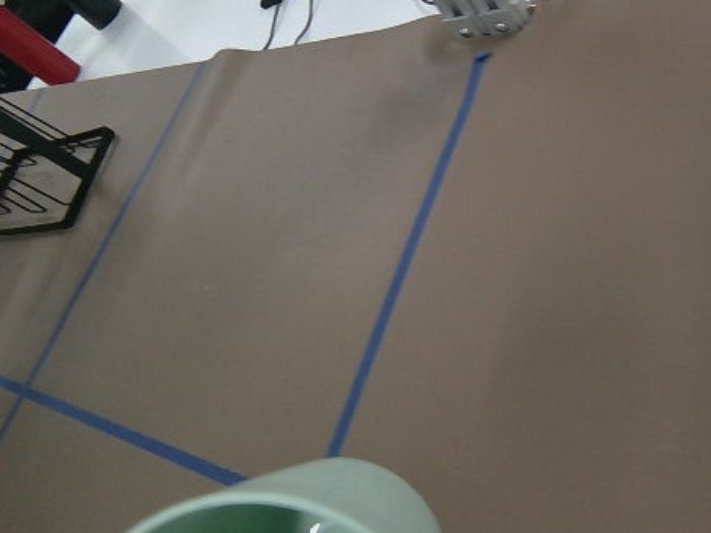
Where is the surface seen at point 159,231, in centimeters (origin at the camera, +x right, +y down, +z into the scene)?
(-19.0, -3.4, 72.6)

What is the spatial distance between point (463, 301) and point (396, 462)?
0.352ft

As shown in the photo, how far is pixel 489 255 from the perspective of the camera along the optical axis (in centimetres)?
47.2

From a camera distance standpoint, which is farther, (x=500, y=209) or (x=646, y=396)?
(x=500, y=209)

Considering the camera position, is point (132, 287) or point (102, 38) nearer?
point (132, 287)

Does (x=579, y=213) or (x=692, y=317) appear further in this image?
(x=579, y=213)

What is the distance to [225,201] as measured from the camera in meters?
0.681

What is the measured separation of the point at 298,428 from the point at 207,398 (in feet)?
0.335

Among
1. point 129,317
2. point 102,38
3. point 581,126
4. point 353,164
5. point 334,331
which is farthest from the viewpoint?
point 102,38

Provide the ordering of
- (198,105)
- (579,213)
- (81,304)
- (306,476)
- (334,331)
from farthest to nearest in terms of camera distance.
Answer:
(198,105) → (81,304) → (334,331) → (579,213) → (306,476)

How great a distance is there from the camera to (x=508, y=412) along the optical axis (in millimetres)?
413

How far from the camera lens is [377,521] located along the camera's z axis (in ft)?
0.497

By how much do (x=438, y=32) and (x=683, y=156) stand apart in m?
0.261

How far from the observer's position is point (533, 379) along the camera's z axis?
412mm

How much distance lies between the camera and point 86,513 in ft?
1.951

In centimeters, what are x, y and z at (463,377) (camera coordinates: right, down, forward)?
(6.5, 6.7, 44.1)

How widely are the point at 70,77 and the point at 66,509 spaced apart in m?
0.956

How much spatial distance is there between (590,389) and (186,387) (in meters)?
0.329

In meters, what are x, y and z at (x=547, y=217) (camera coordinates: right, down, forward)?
(0.121, -0.031, 0.456)

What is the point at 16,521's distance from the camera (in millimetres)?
644

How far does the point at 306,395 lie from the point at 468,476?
0.143 m

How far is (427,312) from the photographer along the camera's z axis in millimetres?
481

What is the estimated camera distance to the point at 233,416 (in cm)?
54.5
